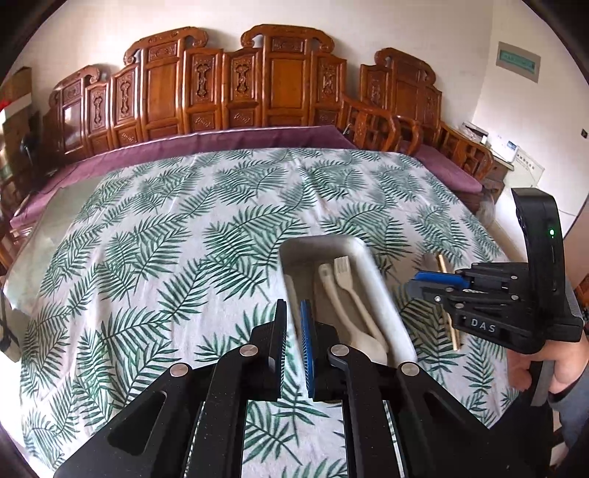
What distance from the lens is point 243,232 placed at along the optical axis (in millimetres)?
372

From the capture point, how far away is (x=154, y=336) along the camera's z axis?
236mm

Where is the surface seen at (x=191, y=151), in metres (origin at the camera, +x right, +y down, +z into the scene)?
(-0.446, -0.432, 0.852)

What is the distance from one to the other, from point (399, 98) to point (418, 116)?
0.210 meters

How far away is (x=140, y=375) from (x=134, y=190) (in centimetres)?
44.4

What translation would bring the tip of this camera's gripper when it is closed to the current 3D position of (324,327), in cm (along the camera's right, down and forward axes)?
(1.4, 0.0, -3.4)

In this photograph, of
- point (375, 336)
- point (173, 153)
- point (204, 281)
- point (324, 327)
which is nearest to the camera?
point (324, 327)

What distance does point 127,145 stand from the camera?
37.97 inches

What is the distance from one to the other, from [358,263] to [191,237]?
27.2cm

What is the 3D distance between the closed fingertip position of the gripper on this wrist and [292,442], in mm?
172

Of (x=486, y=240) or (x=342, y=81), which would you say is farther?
(x=342, y=81)

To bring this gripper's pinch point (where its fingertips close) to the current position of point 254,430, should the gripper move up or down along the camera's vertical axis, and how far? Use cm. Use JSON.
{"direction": "down", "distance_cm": 15.5}

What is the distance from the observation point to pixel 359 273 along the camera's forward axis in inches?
12.67

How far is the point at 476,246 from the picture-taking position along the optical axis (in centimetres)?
42.2

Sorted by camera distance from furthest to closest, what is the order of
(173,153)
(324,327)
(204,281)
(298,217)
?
1. (173,153)
2. (298,217)
3. (204,281)
4. (324,327)

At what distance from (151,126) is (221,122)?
0.420 meters

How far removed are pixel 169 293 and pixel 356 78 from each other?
148.1cm

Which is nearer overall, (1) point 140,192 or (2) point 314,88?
(1) point 140,192

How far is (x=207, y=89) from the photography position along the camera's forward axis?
93.2 cm

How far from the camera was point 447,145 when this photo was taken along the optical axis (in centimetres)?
121.4

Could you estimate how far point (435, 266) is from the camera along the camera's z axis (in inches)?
14.05

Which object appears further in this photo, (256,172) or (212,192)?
(256,172)

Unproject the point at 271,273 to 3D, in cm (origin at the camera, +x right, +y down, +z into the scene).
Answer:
(-3.3, 3.3, 32.6)

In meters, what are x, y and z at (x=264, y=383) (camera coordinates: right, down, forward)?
(-0.010, 0.047, 0.069)

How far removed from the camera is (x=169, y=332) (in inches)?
9.61

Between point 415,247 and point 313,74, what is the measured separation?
3.798 feet

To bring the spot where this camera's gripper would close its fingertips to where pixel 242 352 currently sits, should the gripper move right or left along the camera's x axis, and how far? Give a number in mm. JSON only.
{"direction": "left", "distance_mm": 20}
